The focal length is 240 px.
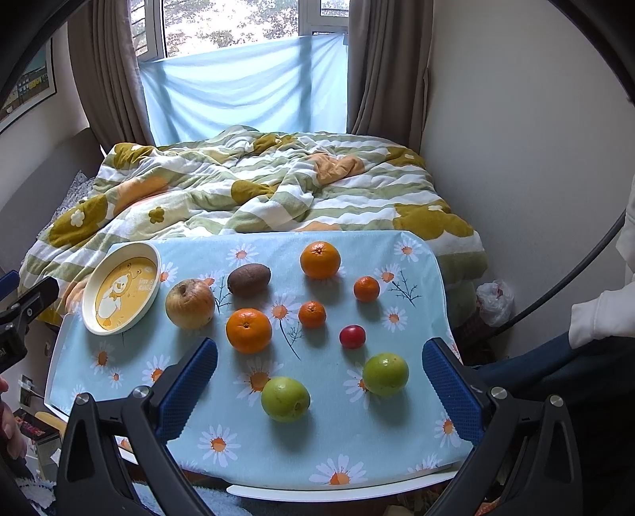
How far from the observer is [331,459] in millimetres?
217

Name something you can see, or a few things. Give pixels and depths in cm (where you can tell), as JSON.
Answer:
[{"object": "daisy-print tablecloth", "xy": [349, 449], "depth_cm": 22.5}, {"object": "rumpled striped quilt", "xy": [254, 187], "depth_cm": 77.6}, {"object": "cream plate", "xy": [92, 314]}, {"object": "red cherry tomato", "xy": [352, 336], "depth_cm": 29.5}, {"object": "small tangerine", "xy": [366, 289], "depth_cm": 33.3}, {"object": "wrinkled yellowish apple", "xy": [189, 304], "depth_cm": 27.8}]

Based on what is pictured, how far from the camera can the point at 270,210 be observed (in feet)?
2.142

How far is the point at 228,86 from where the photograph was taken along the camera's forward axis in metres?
1.102

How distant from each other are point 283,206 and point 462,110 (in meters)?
0.868

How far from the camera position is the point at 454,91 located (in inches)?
28.88

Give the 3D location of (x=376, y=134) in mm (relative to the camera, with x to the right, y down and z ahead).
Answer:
(352, -822, 1271)

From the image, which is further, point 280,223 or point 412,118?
point 412,118

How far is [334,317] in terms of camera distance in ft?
1.108

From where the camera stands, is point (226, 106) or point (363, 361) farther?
point (226, 106)

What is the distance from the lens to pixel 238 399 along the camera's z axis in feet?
0.860

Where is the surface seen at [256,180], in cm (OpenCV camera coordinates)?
(-24.0, -35.5, 89.1)

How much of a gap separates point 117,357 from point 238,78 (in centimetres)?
153.1

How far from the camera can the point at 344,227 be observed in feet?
2.195

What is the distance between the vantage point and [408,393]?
26.7cm

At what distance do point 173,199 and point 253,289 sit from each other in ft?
2.187

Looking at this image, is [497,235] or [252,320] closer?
[252,320]

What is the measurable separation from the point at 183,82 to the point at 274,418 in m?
1.742
